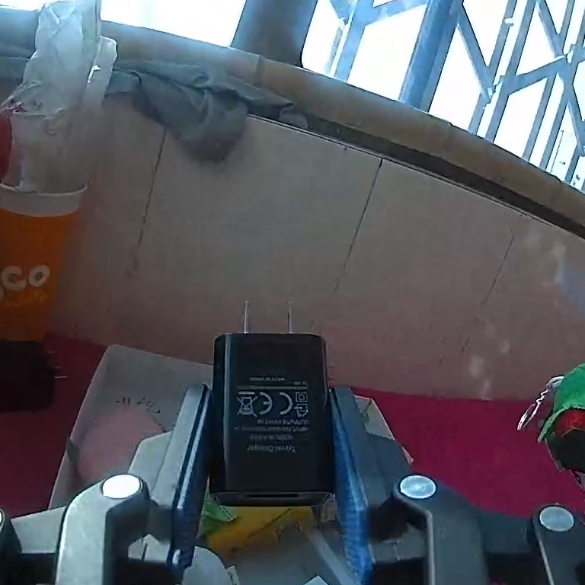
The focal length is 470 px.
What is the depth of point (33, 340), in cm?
34.3
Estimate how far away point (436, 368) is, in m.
0.54
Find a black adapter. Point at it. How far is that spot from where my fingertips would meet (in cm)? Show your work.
Where the fingertips would meet: pixel (267, 396), depth ≈ 13.1 cm
Black adapter: pixel (272, 437), depth ≈ 10.2 cm
Ahead = object depth − fingertip depth = 10.2 − 13.1 = -2.9 cm
Right of the fingertips ≈ 0.1 cm
Down from the fingertips ≈ 0.2 cm
Straight-line distance = √(ahead² + right² + down²) = √((-2.9)² + 0.1² + 0.2²) = 2.9 cm
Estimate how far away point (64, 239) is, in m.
0.33
